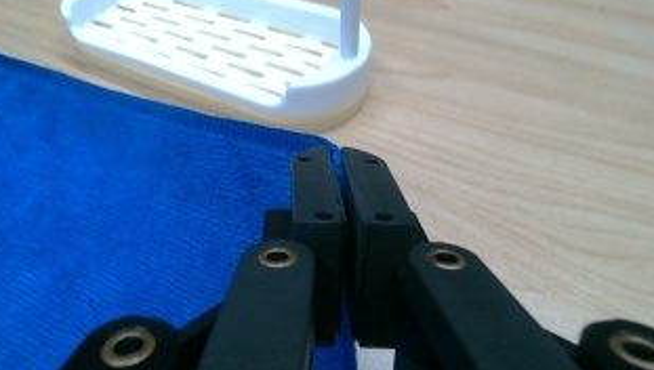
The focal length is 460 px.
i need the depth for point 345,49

18.6 centimeters.

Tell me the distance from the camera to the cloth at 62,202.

16.7 centimeters.

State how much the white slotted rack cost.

Can't tell the price from the photo

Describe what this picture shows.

A black robotic gripper with its fingers closed together is over a light wood-grain surface, with a blue cloth on the left and a white slotted rack at the top.

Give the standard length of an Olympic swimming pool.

50 metres

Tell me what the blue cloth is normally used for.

Wiping or drying things

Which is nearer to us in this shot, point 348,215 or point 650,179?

Point 348,215.

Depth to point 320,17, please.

21.5 centimeters.

